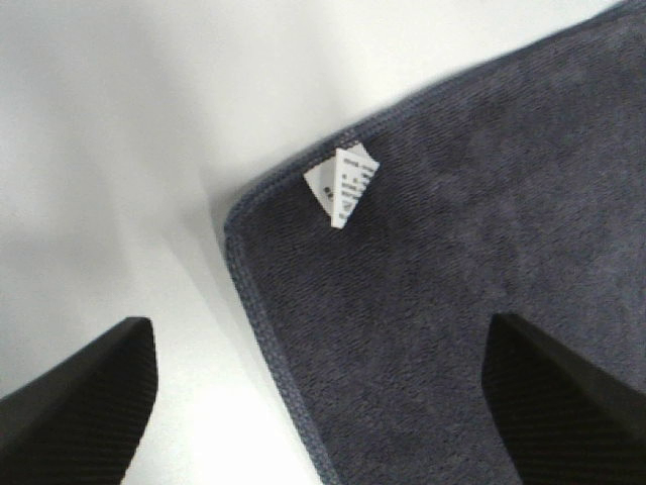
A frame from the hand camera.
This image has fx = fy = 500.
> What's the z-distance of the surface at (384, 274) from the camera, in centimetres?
Somewhere near 18.2 cm.
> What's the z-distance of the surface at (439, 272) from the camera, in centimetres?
Somewhere near 19.2 cm.
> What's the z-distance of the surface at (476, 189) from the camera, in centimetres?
Somewhere near 19.7 cm.
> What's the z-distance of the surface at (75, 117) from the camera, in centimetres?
Somewhere near 14.2 cm.
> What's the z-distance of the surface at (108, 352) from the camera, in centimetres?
Somewhere near 9.7 cm.
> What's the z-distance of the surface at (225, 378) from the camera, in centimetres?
Somewhere near 16.4 cm.
